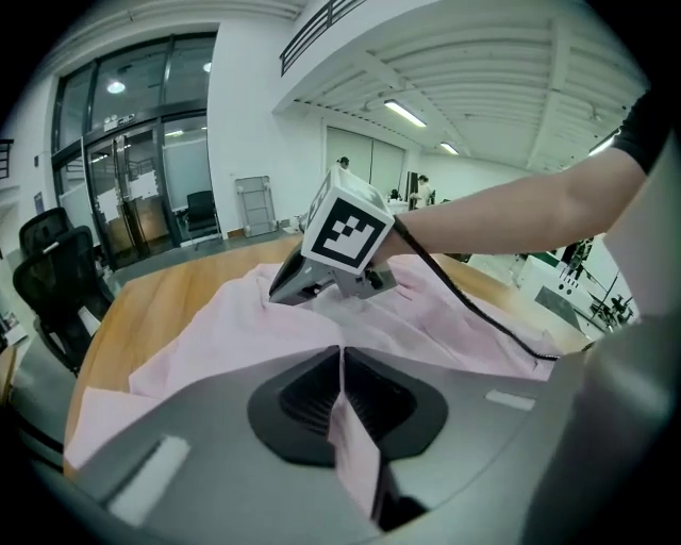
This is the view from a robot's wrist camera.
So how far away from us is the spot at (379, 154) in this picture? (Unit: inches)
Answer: Maybe 168.6 in.
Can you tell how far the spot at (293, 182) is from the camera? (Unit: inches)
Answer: Its depth is about 122.3 in.
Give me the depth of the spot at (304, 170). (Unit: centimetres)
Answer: Looks like 314.3 cm.
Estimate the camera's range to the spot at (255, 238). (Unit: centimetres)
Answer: I'd estimate 281.5 cm.
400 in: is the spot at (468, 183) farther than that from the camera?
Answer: Nope
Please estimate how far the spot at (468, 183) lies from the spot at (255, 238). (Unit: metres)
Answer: 6.529 m
